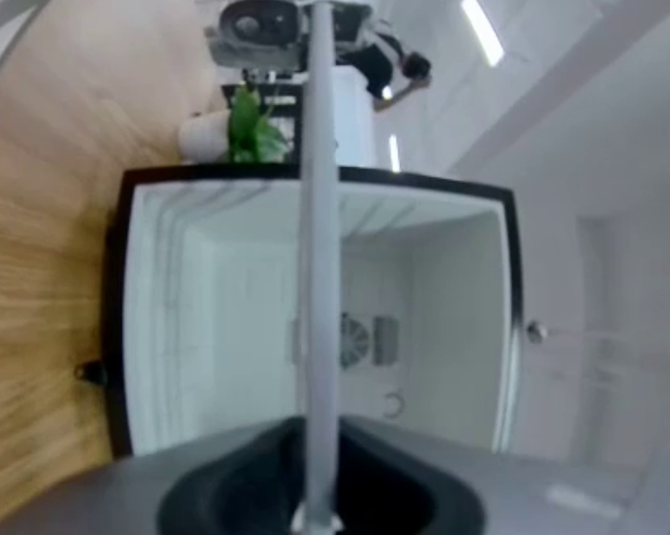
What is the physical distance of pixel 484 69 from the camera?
242.1 cm

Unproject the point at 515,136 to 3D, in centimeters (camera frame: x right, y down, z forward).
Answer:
(102.1, -74.3, 124.8)

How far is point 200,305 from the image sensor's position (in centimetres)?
37.1

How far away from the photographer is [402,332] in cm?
45.4

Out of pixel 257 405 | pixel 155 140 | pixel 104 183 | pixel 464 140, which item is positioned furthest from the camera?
pixel 464 140

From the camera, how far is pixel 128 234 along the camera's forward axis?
216mm

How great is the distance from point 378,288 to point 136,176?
0.392 meters

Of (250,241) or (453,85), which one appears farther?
(453,85)

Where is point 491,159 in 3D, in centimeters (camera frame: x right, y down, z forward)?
(98.8, -68.9, 147.2)

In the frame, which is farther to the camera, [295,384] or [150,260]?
[295,384]

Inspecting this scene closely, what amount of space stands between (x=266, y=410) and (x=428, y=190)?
41.4 centimetres

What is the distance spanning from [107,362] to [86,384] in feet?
0.106

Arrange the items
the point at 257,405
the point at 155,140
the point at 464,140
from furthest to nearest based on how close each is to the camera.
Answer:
the point at 464,140, the point at 257,405, the point at 155,140

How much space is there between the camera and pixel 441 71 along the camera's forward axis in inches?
125.58

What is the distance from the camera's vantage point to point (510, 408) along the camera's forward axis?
25.5 cm

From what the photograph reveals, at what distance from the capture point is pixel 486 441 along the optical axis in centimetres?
25.9

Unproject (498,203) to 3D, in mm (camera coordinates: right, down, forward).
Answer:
(197, -78, 286)

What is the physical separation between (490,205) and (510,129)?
147.7 centimetres

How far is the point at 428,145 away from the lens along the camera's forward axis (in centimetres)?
378.2

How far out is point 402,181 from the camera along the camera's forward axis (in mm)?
268

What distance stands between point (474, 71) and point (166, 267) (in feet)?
12.645

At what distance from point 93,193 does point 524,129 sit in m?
1.745

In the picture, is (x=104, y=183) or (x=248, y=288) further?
(x=248, y=288)
